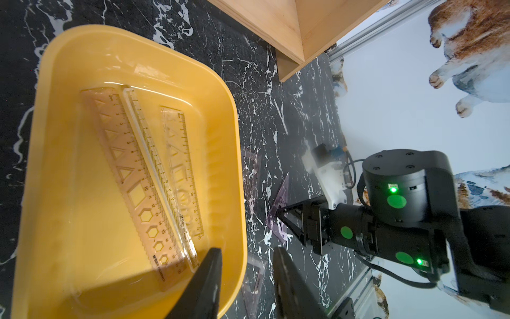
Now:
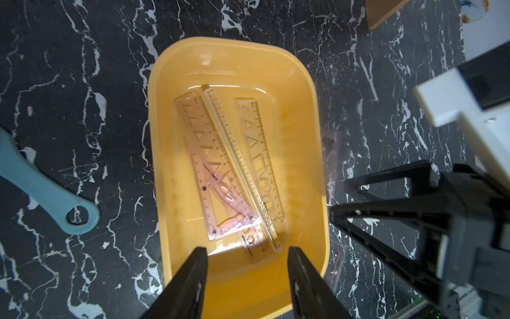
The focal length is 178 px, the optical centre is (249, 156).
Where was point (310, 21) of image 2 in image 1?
[236, 62]
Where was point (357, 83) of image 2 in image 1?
[273, 118]
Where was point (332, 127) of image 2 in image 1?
[253, 149]
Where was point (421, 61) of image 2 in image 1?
[314, 112]
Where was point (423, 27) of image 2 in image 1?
[314, 91]
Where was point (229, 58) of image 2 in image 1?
[156, 61]
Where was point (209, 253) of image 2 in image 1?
[106, 281]
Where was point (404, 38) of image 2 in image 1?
[303, 95]
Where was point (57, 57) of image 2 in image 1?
out of view
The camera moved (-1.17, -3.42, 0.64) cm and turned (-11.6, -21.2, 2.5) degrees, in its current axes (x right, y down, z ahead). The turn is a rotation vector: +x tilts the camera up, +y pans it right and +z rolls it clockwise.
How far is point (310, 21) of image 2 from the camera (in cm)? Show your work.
In image 1: (236, 62)
Lens distortion: small, but non-square pixels can throw off triangulation
Depth ≈ 27.6 cm
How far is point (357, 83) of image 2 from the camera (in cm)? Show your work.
In image 1: (273, 118)
Lens distortion: small, but non-square pixels can throw off triangulation
Depth ≈ 30.7 cm
